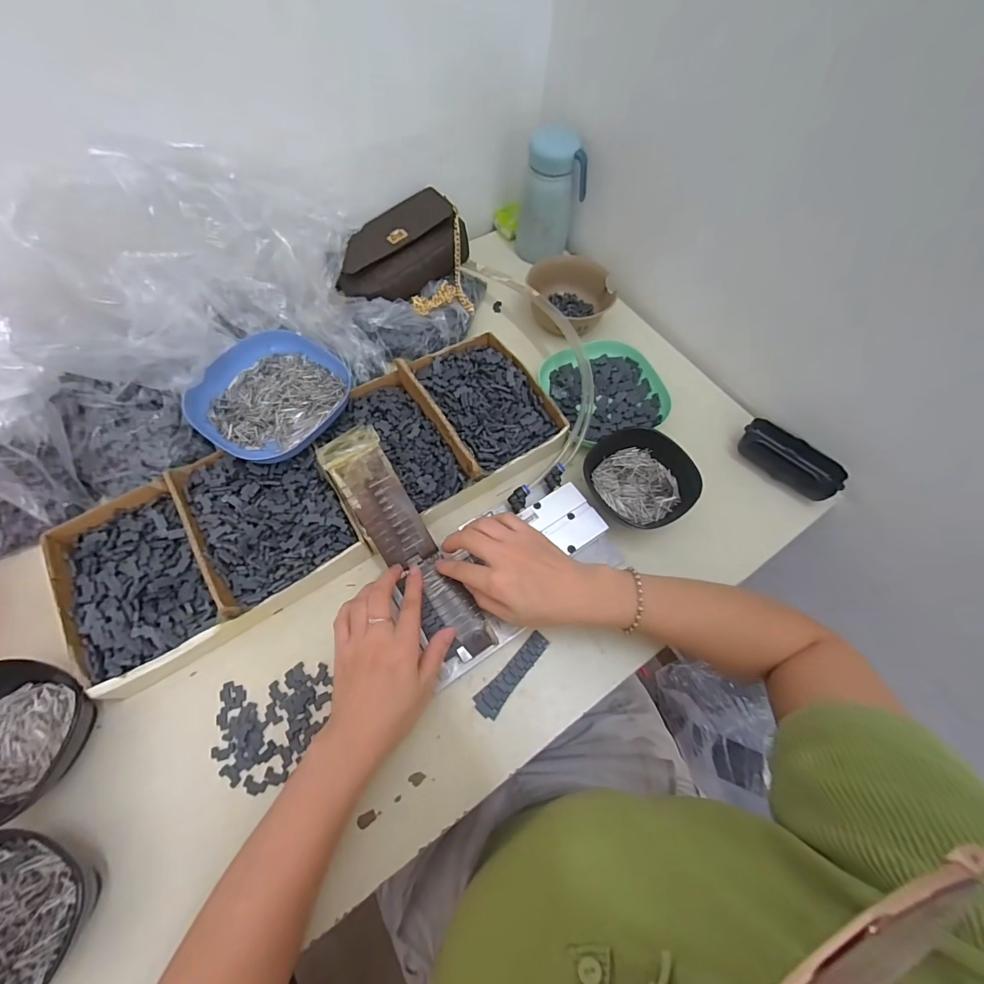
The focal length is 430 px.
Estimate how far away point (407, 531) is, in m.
0.38
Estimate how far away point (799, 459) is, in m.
0.47
